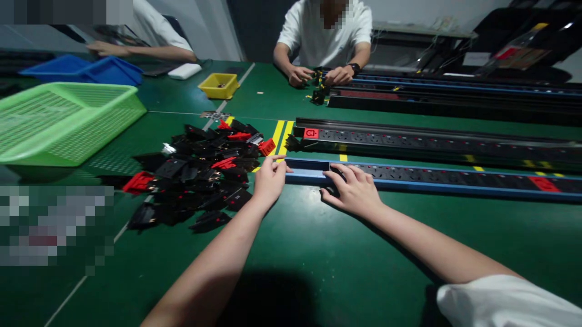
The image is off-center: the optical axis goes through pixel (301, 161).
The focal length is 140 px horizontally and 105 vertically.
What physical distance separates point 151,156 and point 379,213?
1.670 ft

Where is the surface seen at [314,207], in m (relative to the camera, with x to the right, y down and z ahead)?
(0.029, 0.132, 0.306)

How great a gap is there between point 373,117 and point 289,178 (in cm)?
42.3

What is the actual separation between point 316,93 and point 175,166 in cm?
55.2

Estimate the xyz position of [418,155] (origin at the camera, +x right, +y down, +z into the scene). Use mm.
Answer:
(338, -28, 406)

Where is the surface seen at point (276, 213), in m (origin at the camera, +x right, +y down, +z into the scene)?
(-0.052, 0.144, 0.297)

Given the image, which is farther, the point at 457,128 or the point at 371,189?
the point at 457,128

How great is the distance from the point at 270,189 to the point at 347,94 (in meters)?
0.516

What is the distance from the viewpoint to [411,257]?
24.9cm

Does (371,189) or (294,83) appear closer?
(371,189)

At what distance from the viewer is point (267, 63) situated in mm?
794

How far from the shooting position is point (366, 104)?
1.700 feet

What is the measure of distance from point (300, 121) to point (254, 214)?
365mm

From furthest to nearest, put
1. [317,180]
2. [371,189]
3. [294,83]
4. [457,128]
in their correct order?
[294,83]
[457,128]
[317,180]
[371,189]

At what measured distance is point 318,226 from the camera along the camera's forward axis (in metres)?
0.283

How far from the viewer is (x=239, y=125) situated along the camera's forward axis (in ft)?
1.363

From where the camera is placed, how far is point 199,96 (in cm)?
55.9

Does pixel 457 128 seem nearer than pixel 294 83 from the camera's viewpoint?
Yes

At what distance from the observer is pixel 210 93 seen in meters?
0.534

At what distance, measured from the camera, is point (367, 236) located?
0.273m

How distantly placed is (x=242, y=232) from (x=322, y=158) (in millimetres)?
279

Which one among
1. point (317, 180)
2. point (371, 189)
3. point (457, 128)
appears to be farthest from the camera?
point (457, 128)

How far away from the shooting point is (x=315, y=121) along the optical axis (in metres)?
0.443
